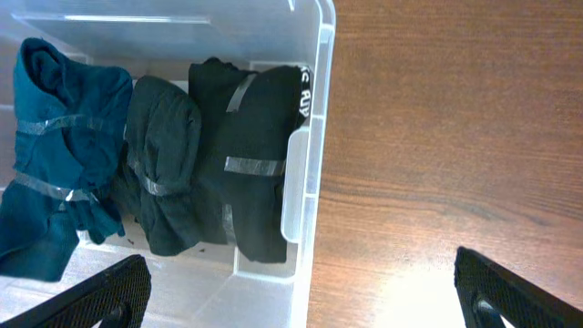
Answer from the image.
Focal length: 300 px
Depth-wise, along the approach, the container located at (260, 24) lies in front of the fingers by 18.7 centimetres.
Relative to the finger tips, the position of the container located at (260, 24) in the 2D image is higher.
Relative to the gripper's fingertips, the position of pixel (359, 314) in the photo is lower.
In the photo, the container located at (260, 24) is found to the left of the gripper.
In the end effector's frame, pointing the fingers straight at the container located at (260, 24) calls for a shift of 2.4 centimetres left and 7.4 centimetres up.
